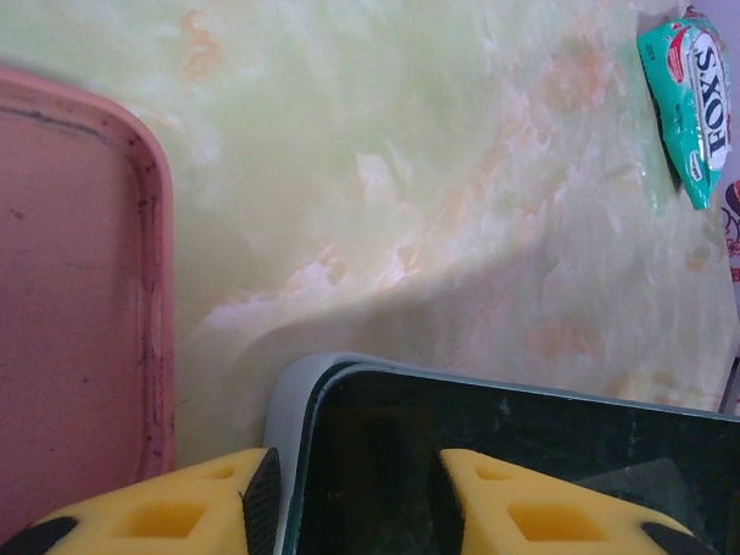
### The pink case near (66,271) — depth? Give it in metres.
0.080 m

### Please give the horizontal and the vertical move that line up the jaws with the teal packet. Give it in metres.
0.226 m right / 0.056 m up

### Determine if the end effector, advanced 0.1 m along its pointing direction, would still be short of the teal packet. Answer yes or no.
Yes

